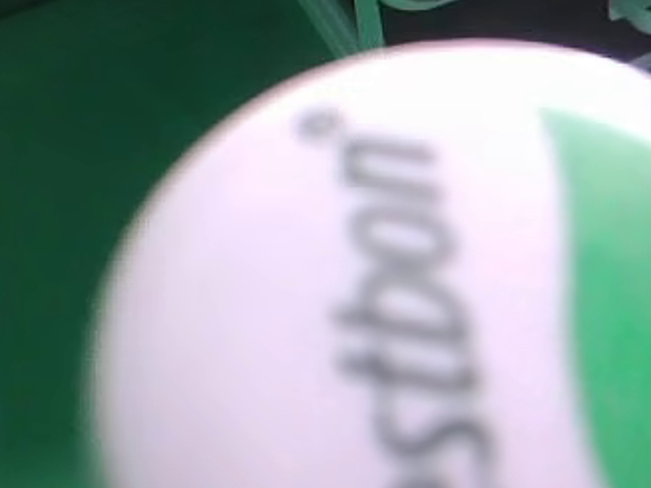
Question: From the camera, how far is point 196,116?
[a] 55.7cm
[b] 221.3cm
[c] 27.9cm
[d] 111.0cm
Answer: a

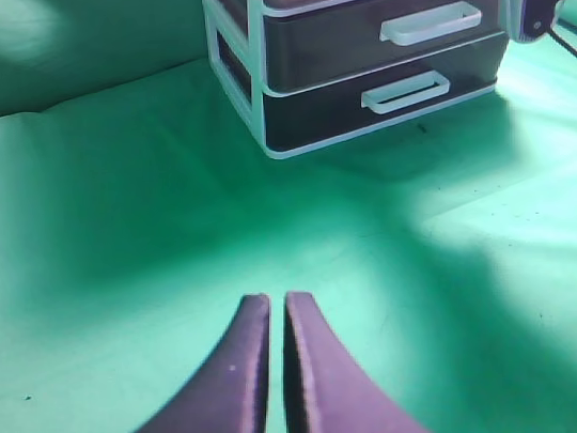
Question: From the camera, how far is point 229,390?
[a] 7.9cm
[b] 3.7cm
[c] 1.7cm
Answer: a

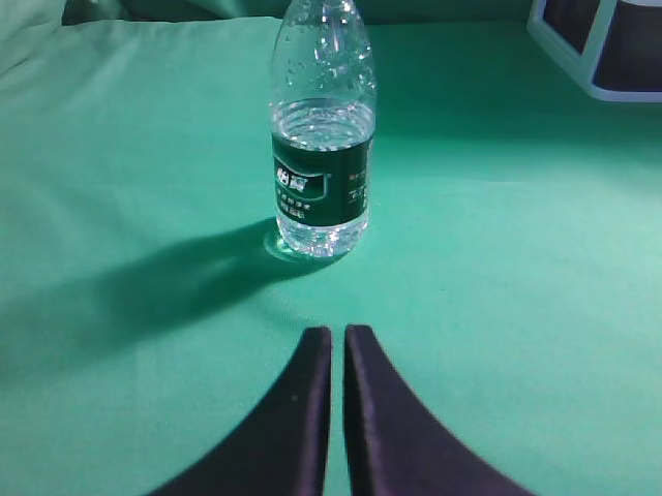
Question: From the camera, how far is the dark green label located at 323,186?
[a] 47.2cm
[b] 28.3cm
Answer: b

